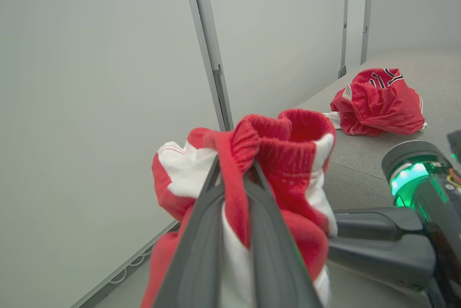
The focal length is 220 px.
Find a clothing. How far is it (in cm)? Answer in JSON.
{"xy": [379, 106], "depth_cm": 41.0}
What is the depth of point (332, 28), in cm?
126.8
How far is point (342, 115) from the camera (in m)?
0.482
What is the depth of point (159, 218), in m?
0.688
